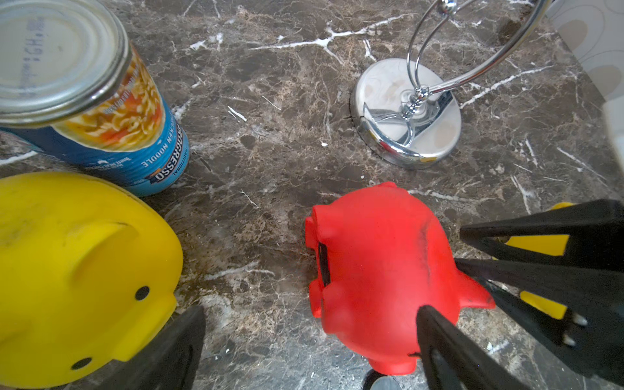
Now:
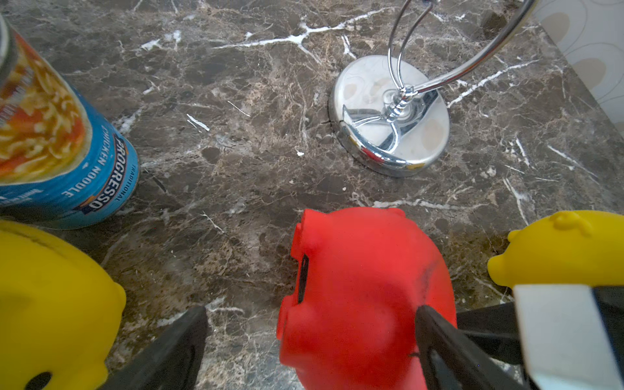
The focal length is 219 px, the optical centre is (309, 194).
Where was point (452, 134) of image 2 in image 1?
[464, 133]
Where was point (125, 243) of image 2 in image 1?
[178, 211]
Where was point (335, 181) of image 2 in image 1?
[355, 170]
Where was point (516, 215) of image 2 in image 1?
[522, 210]
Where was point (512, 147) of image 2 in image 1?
[521, 147]
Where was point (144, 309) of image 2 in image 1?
[193, 265]
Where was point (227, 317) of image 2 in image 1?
[260, 277]
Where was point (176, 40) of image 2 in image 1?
[219, 41]
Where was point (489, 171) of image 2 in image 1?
[498, 168]
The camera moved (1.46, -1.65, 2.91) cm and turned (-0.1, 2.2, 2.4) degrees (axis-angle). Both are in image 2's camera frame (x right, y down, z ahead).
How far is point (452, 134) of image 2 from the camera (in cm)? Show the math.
In image 1: (464, 133)
Lens distortion: small
Without the rotation = (464, 133) rotated by (0.1, -2.2, -2.4) degrees = (449, 128)
Disparity in y = 128 - 134 = -6 px, too small to triangulate
Depth by eye: about 28.1 cm
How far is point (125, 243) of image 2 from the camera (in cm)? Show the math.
In image 1: (178, 211)
Lens distortion: small
Without the rotation = (178, 211) rotated by (0.1, -2.2, -2.4) degrees = (167, 217)
Disparity in x = 167 - 125 = 42 px
Pixels from centre = 167 - 309 = -142 px
Depth = (focal length * move right - pixels from centre * move ahead) / disparity = (219 * 1.46 - (-142) * 2.91) / 42 = (319.74 - (-413.22)) / 42 = 732.96 / 42 = 17.5 cm
